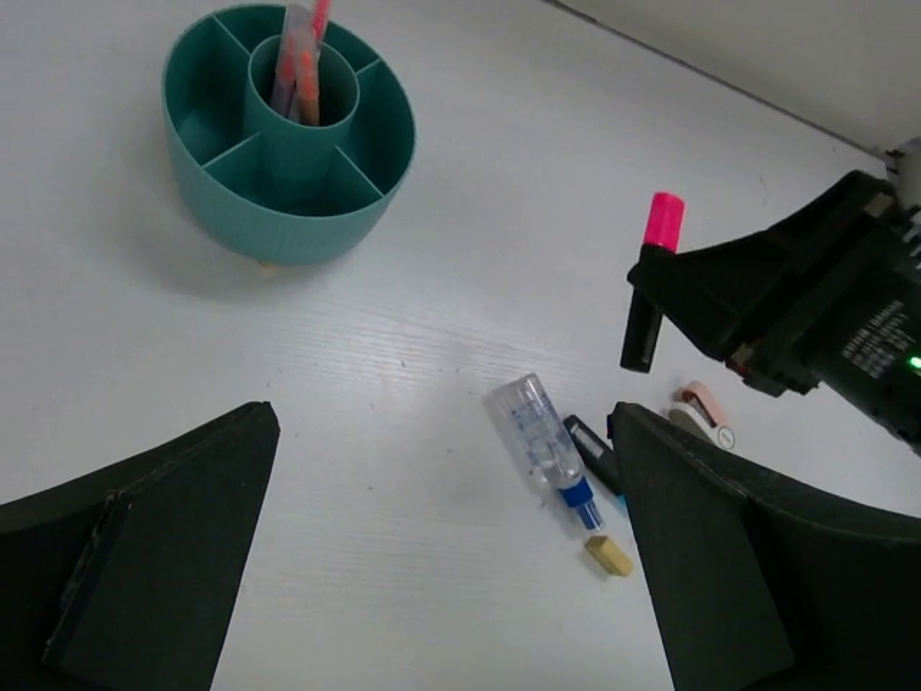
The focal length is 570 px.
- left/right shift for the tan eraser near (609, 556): right 12 centimetres
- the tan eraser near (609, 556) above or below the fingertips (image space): below
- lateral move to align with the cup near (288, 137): left 9 centimetres
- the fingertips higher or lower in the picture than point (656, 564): higher
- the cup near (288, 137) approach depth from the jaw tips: 21 centimetres
